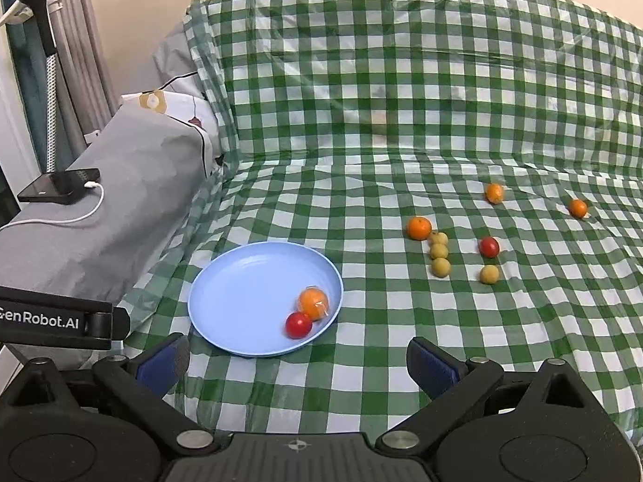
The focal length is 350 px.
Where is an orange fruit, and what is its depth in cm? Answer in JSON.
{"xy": [313, 300], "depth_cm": 41.2}
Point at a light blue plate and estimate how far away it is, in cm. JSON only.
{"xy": [243, 296], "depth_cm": 46.3}
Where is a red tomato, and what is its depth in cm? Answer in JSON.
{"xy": [297, 323], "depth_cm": 39.7}
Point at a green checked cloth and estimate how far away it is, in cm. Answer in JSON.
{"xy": [370, 100], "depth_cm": 70.0}
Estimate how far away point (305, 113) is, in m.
0.74
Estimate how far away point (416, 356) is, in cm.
12.2
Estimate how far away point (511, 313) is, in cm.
39.5
